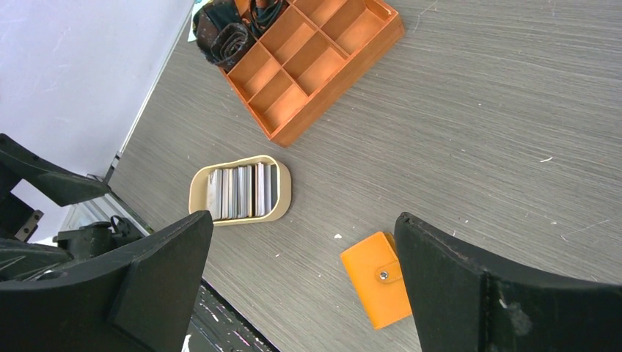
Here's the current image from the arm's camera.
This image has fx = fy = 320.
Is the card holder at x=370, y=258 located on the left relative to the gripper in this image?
No

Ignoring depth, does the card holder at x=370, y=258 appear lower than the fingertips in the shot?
Yes

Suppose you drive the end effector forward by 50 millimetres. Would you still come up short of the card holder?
Yes

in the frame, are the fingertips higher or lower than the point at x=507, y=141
Lower

